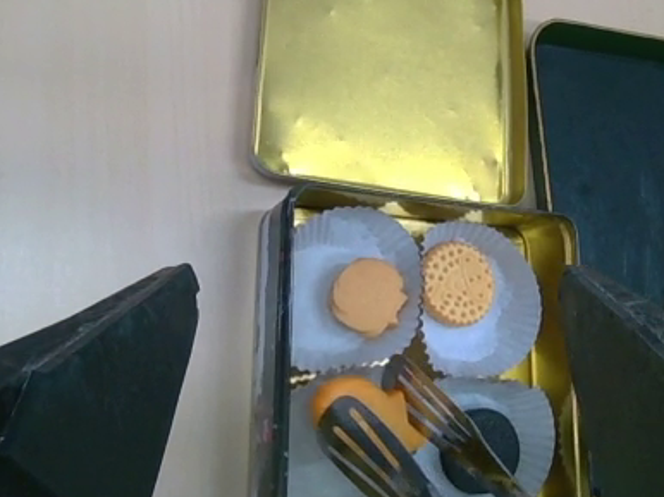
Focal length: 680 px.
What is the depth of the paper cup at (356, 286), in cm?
35.1
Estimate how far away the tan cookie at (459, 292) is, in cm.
39.0
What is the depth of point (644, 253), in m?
0.471
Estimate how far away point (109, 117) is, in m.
0.339
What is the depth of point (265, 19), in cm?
38.1
